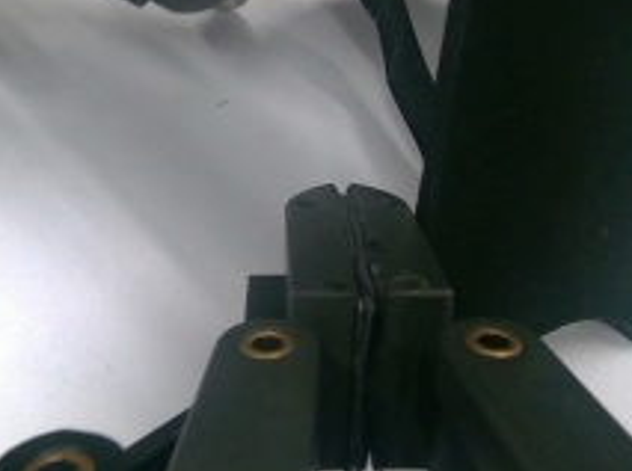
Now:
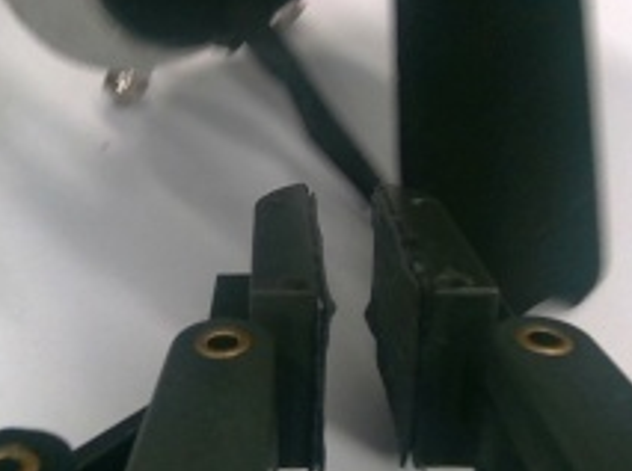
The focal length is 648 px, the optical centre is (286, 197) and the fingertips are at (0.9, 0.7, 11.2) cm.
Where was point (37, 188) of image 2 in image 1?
[143, 132]
